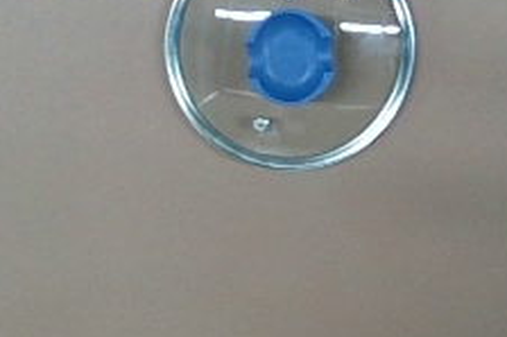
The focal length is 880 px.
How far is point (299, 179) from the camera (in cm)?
63.1
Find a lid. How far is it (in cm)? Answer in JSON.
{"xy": [345, 87], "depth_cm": 62.0}
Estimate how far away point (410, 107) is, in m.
0.623
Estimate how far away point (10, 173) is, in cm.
63.0
